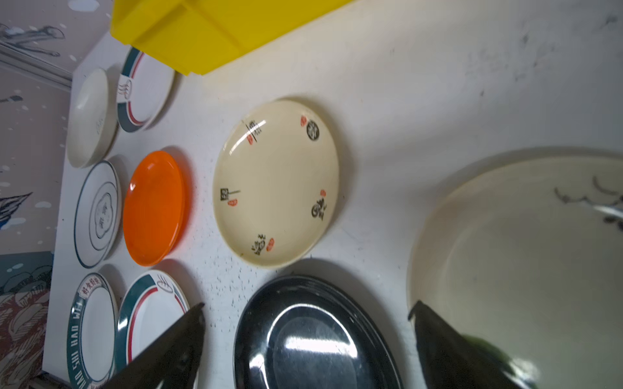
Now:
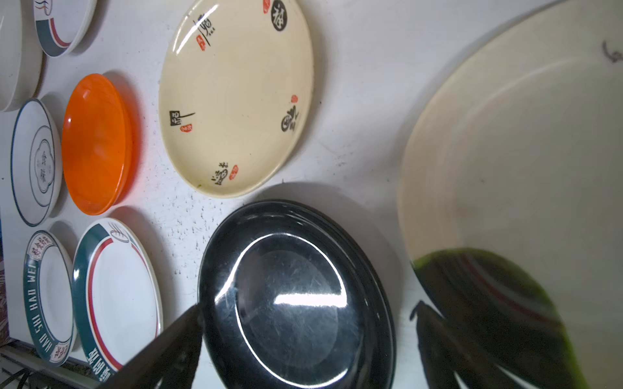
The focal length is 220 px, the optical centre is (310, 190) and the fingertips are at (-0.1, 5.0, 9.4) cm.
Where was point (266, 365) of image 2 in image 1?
out of view
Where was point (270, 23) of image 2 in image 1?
[305, 134]
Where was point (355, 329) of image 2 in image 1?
[367, 380]
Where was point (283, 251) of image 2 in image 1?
[309, 318]
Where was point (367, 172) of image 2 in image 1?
[382, 258]
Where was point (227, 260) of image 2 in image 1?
[261, 322]
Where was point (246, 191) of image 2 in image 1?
[280, 263]
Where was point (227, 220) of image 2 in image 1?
[264, 288]
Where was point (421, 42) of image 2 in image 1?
[425, 162]
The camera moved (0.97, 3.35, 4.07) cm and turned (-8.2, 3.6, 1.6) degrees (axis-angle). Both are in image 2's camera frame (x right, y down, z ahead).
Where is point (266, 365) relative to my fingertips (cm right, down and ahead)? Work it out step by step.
Same point in image 1: out of view, so can't triangulate
Depth by eye ≈ 15.8 cm
Right of the camera ≈ -3.2 cm
Down from the camera ≈ 11.8 cm
From the fingertips = (right, down, depth) − fingertips = (-3.2, 11.8, 15.8) − (-0.1, 5.0, 9.4) = (-3.1, 6.8, 6.4) cm
If I closed now, would that point be between the fingertips? no
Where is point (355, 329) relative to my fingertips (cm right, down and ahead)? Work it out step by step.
Same point in image 1: (367, 380)
Lens distortion: small, but non-square pixels can throw off triangulation
Depth by eye ≈ 13.2 cm
Right of the camera ≈ 2.7 cm
Down from the camera ≈ 7.8 cm
From the fingertips = (right, down, depth) − fingertips = (2.7, 7.8, 13.2) − (-0.1, 5.0, 9.4) = (2.8, 2.8, 3.8) cm
If I closed now, would that point be between the fingertips? no
